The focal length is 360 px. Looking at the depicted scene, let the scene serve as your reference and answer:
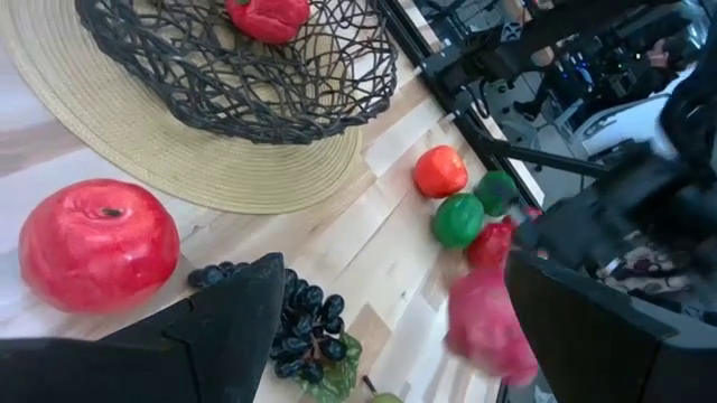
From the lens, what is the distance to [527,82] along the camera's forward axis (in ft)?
11.246

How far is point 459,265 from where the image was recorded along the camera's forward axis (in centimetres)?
54.4

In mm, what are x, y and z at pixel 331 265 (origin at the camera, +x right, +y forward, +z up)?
(-33, 387, -64)

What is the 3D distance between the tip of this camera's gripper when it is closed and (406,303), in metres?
0.347

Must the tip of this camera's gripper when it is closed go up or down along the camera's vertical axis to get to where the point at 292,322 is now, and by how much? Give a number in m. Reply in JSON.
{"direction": "down", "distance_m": 0.073}

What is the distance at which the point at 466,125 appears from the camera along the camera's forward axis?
0.718 metres

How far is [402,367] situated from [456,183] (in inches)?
10.09

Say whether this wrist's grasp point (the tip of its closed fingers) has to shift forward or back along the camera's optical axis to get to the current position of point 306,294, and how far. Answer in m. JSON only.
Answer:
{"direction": "forward", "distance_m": 0.178}

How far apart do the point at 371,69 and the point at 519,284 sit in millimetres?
381

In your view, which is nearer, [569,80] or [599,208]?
[599,208]

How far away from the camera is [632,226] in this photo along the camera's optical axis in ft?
1.008

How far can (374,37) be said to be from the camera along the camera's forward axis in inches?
17.61

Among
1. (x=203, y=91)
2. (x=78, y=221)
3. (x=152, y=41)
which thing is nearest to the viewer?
(x=78, y=221)

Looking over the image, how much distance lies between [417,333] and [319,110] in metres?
0.295

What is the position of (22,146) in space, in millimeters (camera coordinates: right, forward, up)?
(-237, 251, 42)

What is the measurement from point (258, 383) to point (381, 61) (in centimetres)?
40.6

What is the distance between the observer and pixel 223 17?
40.7 centimetres

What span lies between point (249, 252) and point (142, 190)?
12.2 cm

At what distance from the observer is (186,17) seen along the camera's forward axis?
0.372m

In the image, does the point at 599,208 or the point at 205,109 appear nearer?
the point at 205,109

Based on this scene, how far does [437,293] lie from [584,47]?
2862 mm

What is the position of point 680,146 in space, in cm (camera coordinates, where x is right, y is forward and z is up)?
(26.6, 30.0, 5.0)

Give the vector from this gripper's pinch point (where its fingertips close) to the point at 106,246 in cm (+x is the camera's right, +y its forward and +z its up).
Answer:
(-14.9, 8.7, -0.3)

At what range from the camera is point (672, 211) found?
11.49 inches

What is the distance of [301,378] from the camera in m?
0.301

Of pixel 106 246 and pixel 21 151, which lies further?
pixel 21 151

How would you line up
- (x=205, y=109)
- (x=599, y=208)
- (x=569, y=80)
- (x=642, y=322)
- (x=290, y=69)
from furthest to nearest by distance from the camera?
1. (x=569, y=80)
2. (x=290, y=69)
3. (x=599, y=208)
4. (x=205, y=109)
5. (x=642, y=322)
